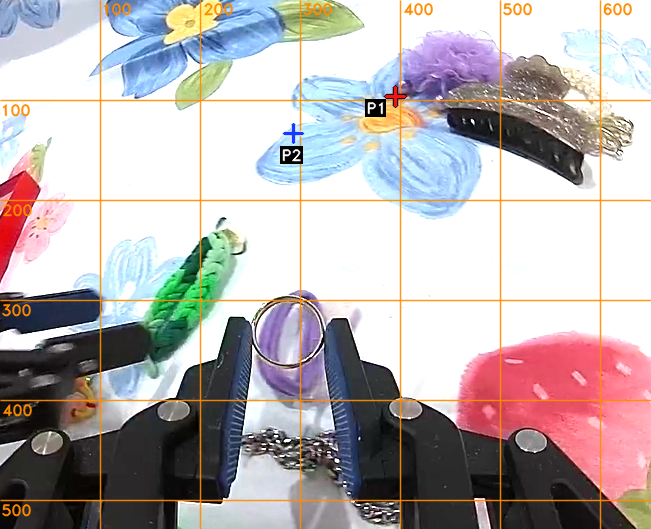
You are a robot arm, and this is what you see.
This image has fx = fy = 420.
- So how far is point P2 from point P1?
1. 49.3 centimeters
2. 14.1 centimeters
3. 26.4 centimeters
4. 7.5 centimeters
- 4
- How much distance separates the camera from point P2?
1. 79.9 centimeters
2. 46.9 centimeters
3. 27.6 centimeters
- 3
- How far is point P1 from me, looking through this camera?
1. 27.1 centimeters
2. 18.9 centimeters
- 1
